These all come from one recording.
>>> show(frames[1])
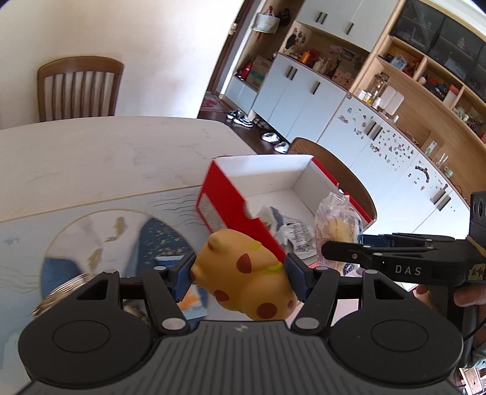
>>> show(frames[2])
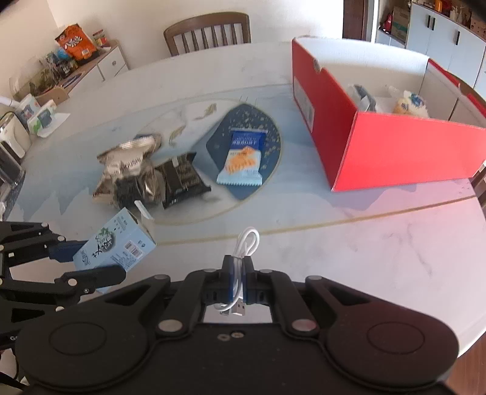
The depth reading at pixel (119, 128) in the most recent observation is 36.9 cm.
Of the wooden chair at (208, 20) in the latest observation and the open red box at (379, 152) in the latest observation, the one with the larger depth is the wooden chair.
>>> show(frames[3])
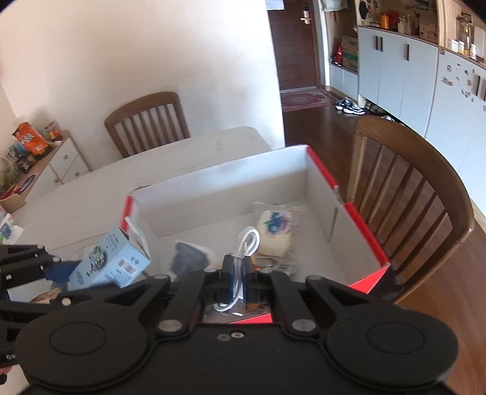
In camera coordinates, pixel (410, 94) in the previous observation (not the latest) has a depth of 25.4 cm.
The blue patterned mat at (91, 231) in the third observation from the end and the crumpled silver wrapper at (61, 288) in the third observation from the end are 11.6 cm apart.
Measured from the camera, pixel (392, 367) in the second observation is 3.4 cm away.
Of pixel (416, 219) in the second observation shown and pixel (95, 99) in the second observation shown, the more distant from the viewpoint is pixel (95, 99) in the second observation shown.
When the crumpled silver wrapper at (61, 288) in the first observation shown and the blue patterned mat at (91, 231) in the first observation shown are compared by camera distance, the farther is the blue patterned mat.
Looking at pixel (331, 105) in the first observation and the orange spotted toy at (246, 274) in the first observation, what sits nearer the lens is the orange spotted toy at (246, 274) in the first observation.
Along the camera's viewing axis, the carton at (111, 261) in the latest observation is 15.1 cm out.
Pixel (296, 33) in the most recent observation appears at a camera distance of 212.1 cm.
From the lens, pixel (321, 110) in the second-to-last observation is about 22.5 cm away.
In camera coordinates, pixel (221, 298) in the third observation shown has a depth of 9.5 cm.
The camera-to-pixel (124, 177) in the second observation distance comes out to 23.3 cm.
